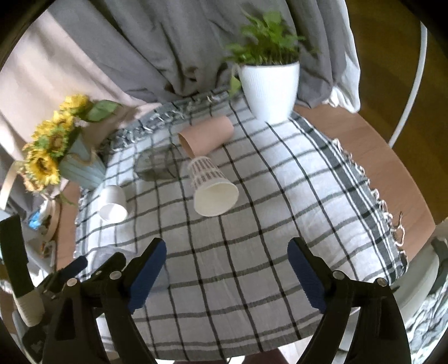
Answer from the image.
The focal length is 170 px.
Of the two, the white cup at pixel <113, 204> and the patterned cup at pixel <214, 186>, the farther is the white cup.
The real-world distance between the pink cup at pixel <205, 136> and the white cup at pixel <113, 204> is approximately 23.3 cm.
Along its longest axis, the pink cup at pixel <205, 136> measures 11.8 cm.
